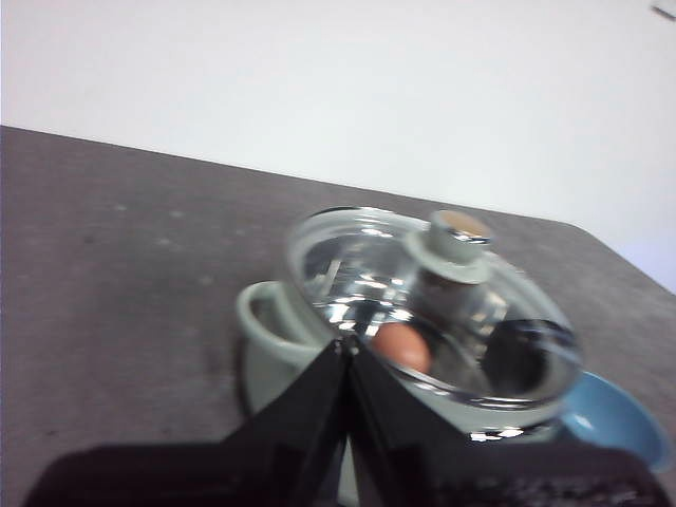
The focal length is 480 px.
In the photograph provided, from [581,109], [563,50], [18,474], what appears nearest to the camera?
[18,474]

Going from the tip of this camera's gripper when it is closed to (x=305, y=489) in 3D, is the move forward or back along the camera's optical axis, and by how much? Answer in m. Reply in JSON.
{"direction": "back", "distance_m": 0.057}

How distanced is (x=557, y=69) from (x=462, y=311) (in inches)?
27.21

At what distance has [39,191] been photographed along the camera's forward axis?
56.1 centimetres

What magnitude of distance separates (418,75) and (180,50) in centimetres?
39.7

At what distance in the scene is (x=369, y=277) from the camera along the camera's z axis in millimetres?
464

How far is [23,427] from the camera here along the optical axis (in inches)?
12.46

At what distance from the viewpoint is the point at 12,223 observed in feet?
1.621

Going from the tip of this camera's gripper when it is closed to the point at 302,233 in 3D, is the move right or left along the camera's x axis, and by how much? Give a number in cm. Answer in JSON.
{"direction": "left", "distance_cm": 3.5}

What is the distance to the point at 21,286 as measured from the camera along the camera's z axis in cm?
42.3

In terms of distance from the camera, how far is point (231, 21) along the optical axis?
0.705 meters

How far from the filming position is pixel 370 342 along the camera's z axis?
410mm

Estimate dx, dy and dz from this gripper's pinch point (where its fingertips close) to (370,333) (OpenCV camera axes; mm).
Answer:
(23, 48, 323)

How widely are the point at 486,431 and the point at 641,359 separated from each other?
1.735 feet

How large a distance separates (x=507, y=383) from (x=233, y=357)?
0.791 ft

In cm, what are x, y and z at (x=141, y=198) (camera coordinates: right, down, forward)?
(-26.5, -7.3, 62.4)

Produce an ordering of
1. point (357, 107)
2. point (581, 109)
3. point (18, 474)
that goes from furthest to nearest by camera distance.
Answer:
point (581, 109) > point (357, 107) > point (18, 474)

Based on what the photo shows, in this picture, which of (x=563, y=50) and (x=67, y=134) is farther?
(x=563, y=50)

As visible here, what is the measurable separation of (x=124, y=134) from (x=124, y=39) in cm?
14.0

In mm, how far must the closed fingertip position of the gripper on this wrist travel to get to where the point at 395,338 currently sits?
264

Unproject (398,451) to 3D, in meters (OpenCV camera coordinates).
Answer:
(0.008, 0.028, 0.069)

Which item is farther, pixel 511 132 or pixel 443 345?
pixel 511 132

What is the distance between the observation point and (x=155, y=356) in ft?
1.329

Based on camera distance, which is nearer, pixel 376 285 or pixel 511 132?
pixel 376 285

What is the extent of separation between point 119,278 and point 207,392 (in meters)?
0.166

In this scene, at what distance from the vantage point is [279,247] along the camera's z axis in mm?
628

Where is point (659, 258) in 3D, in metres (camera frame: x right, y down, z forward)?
(0.910, 0.012, 1.399)
